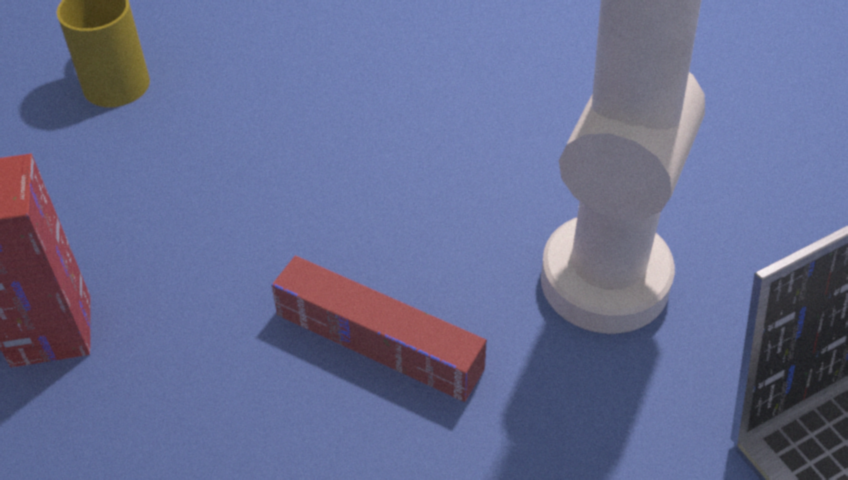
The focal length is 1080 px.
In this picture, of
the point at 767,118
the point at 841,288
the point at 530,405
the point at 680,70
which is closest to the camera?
the point at 680,70

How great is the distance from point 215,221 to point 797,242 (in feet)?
1.834

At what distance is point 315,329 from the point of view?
0.963m

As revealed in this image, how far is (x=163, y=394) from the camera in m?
0.929

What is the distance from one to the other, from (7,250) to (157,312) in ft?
0.587

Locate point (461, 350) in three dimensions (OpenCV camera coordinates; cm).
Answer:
(3.1, 9.2, 89.9)

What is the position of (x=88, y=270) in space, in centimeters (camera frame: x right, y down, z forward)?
(-31.5, 2.9, 101.6)

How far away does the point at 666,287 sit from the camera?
3.135 feet

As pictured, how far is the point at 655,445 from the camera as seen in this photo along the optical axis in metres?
0.893

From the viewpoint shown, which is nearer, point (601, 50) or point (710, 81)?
point (601, 50)

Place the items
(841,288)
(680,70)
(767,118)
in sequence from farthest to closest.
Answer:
(767,118) → (841,288) → (680,70)

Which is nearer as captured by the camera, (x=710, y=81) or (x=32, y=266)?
(x=32, y=266)

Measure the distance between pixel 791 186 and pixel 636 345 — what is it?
0.259 metres

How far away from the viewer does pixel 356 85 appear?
1176mm

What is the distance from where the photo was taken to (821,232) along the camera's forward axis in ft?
3.405

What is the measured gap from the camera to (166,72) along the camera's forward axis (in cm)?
119.3

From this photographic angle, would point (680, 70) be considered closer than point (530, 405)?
Yes

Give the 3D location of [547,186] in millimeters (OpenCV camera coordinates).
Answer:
(123, -53, 1079)

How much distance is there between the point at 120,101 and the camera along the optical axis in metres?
1.154

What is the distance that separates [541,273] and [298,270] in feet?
0.729

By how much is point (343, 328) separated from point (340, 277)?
0.150 feet

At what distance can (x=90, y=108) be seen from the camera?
1.157m

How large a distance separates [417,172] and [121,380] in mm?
354
